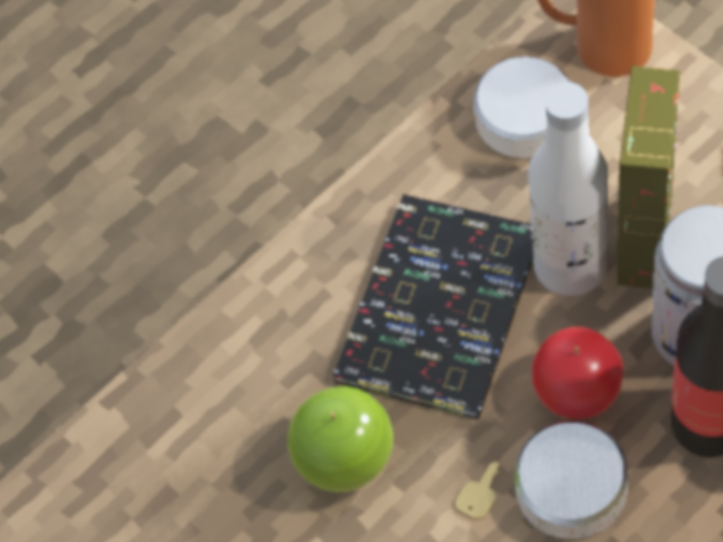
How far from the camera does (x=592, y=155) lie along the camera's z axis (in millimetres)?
1334

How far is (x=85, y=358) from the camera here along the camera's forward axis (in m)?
2.46

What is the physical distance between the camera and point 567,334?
1.39 metres

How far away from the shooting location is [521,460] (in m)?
1.37

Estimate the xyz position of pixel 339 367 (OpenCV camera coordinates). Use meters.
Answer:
(-0.017, 0.075, 1.450)

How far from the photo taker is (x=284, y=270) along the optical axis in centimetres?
151.1

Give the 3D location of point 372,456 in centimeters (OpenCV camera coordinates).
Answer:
(0.8, 13.7, 136.1)

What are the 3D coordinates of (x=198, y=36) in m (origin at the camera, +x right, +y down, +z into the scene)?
(-0.236, -0.340, 2.703)

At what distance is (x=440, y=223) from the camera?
1.50 meters

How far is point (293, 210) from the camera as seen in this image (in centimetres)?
253.6

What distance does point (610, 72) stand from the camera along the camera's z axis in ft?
5.13

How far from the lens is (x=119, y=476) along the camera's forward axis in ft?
4.71
